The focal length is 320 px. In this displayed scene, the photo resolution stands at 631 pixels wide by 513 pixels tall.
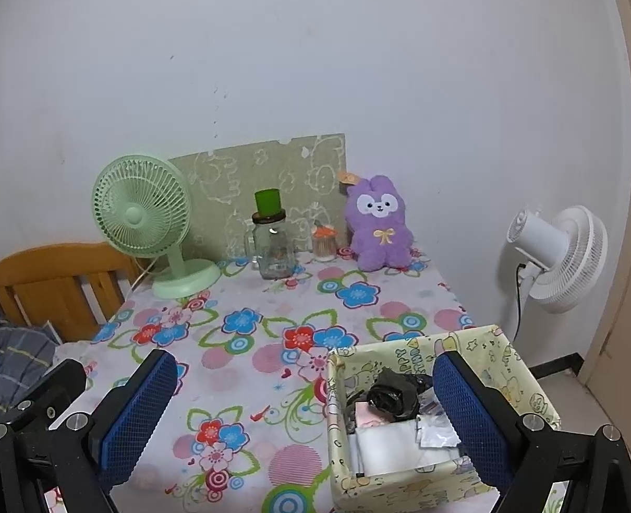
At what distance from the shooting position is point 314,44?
615 millimetres

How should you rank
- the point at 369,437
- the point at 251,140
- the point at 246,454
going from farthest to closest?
the point at 251,140 > the point at 246,454 > the point at 369,437

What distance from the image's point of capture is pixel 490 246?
821 millimetres

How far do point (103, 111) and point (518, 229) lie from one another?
1.080 metres

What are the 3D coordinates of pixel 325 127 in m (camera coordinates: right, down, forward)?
(0.024, -0.296, 0.696)

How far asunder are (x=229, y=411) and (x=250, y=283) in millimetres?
349

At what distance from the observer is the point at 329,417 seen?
23.9 centimetres

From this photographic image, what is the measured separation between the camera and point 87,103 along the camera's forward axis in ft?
2.045

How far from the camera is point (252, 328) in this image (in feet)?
1.735

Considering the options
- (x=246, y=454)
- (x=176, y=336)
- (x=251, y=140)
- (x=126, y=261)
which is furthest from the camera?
(x=126, y=261)

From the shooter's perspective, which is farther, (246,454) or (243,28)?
(243,28)

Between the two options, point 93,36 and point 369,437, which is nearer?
point 369,437

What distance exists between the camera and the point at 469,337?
0.311 meters

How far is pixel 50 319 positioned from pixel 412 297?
117.0 centimetres

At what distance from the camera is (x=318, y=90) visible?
0.661 meters

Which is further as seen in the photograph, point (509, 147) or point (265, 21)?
point (509, 147)

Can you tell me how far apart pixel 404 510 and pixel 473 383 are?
0.218 m

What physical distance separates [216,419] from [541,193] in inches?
37.86

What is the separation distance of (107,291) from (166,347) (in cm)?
48.9

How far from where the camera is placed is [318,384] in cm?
39.9

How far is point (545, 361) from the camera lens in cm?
105.2

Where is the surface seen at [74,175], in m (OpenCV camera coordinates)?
(-0.676, -0.233, 0.698)

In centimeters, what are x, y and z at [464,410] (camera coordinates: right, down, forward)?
(4.7, 4.7, 8.4)
